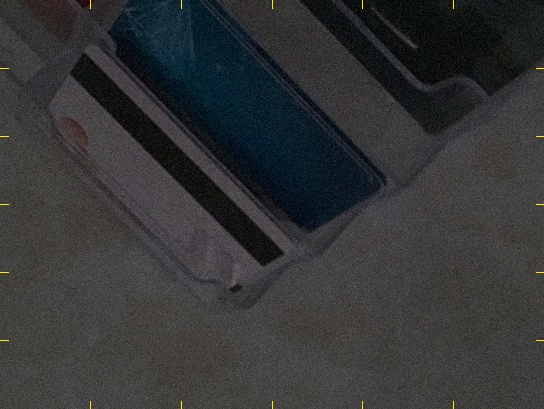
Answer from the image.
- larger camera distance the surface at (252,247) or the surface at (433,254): the surface at (433,254)
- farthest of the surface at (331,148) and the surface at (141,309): the surface at (141,309)
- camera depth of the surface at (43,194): 23.8 centimeters
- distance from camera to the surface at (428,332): 27.4 centimeters
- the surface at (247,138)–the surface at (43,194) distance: 8.2 centimeters
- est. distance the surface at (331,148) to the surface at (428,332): 11.3 centimeters
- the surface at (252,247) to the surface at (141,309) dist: 5.3 centimeters
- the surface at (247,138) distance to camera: 20.3 centimeters
